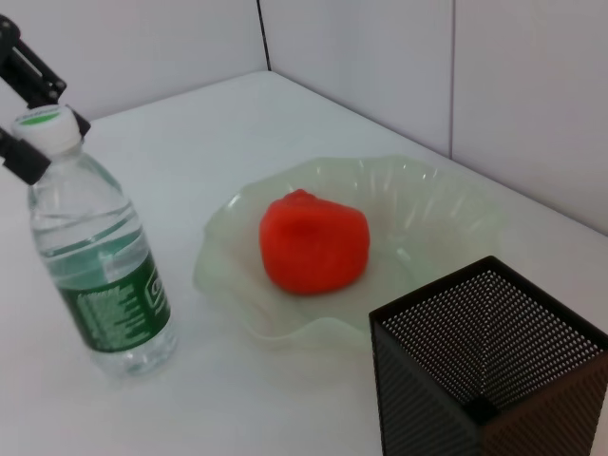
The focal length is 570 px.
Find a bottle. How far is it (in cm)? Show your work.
Position in the image: (91, 244)
Edge pixels: (26, 114), (155, 366)
Size in pixels = √((155 − 26)² + (366 − 114)²) = 283 px
Actual size ≈ 18.1 cm
Distance from the camera = focal length × actual size ÷ size in pixels = 570 × 18.1 ÷ 283 = 36.5 cm
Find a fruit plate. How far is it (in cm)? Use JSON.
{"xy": [433, 222], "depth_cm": 46.2}
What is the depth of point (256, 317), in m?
0.410
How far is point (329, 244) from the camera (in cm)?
41.4
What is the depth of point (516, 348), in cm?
28.5
